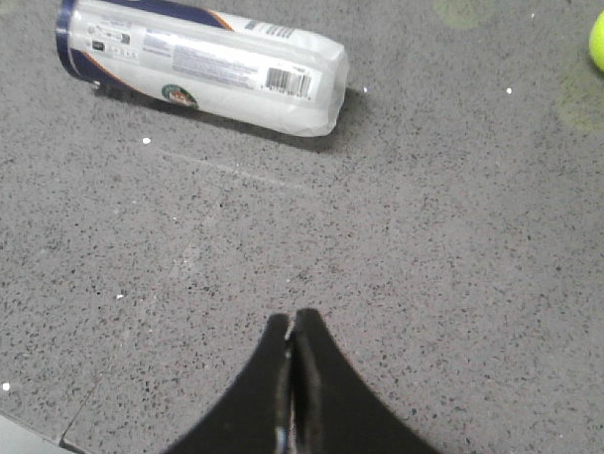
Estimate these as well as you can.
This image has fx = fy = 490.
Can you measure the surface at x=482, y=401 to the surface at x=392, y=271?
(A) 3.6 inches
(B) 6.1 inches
(A) 3.6 inches
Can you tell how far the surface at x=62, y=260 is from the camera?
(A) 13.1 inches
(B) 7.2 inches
(A) 13.1 inches
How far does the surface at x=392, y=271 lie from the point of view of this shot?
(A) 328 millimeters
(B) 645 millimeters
(A) 328 millimeters
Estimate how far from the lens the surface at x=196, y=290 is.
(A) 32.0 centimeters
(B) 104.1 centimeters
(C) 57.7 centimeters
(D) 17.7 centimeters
(A) 32.0 centimeters
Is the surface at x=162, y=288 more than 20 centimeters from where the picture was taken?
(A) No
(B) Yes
(B) Yes
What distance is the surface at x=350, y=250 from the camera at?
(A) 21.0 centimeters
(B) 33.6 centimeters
(B) 33.6 centimeters
